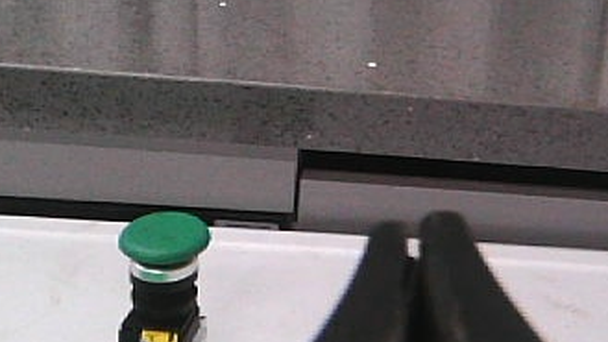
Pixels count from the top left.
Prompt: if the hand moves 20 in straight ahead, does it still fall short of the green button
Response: nope

